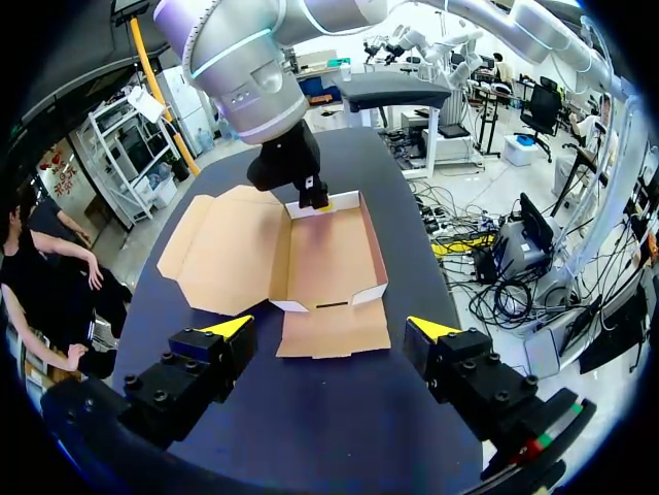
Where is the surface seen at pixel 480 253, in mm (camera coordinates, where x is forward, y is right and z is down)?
(978, 807, 61)

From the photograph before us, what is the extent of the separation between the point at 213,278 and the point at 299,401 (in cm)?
19.3

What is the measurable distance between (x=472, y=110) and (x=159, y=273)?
13.800 ft

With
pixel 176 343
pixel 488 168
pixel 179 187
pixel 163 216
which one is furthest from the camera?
pixel 179 187

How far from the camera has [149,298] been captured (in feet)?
1.163

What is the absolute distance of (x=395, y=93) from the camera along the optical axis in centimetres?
104.0

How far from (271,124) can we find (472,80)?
2242mm

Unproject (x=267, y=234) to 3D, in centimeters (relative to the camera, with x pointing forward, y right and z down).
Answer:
(32.6, -9.9, -1.1)

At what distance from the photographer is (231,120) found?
195 millimetres

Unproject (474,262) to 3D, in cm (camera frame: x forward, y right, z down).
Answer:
(95.6, 74.5, 10.7)

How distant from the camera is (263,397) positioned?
21.6 centimetres

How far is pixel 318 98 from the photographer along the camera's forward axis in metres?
3.539

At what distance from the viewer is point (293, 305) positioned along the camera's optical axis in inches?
10.91

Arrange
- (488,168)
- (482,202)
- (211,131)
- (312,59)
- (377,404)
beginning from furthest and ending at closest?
1. (211,131)
2. (312,59)
3. (488,168)
4. (482,202)
5. (377,404)

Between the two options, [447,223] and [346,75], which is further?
[346,75]

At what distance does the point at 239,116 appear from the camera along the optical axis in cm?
18.9

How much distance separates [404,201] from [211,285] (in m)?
0.357

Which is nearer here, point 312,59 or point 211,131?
point 312,59

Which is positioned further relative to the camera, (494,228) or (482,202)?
(482,202)

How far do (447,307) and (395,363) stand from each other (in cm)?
10.2

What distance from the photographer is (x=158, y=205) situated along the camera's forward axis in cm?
225.8

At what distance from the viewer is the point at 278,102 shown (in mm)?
190

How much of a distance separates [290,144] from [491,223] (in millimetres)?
1450
